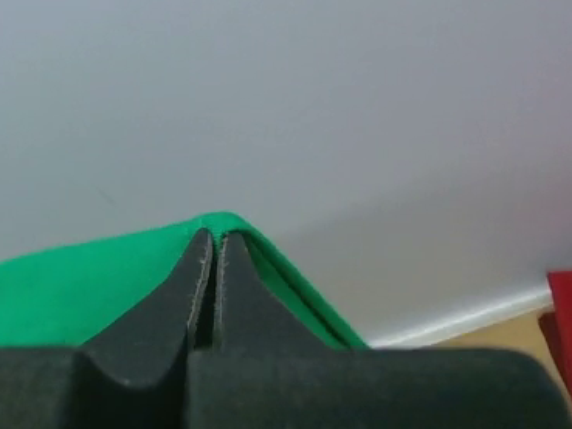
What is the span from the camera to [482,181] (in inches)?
19.77

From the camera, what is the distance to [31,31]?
1.152ft

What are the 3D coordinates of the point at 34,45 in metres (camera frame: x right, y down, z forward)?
(-0.155, -0.104, 0.358)

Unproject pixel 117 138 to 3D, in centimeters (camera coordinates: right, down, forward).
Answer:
(-12.0, -5.4, 42.3)

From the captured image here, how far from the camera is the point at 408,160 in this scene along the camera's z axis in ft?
1.55

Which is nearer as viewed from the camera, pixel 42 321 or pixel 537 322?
pixel 42 321

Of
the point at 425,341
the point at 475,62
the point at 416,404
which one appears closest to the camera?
the point at 416,404

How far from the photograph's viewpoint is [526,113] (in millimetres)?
449

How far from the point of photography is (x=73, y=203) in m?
0.47

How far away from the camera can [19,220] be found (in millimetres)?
477

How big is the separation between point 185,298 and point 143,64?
307 millimetres

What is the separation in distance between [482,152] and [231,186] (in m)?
0.20

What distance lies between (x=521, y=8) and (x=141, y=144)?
26.8 cm

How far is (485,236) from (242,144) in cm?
24.9

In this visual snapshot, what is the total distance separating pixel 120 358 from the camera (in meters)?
0.08

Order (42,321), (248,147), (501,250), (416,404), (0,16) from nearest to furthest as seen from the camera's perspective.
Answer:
(416,404) → (42,321) → (0,16) → (248,147) → (501,250)

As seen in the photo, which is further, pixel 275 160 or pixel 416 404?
pixel 275 160

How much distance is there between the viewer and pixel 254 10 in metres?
0.36

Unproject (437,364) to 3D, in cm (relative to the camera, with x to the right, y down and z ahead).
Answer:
(0.8, 0.8, 3.5)

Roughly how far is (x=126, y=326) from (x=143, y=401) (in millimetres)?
45

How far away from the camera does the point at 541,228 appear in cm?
55.9

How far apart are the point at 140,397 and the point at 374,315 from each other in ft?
2.01

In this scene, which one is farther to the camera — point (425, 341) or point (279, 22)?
point (425, 341)
